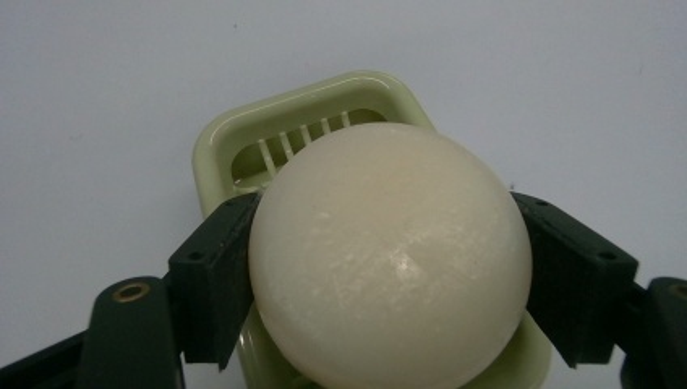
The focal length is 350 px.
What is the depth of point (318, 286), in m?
0.068
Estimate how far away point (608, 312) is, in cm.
6.7
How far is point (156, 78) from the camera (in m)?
0.180
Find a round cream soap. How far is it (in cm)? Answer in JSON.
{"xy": [389, 255], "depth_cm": 6.8}
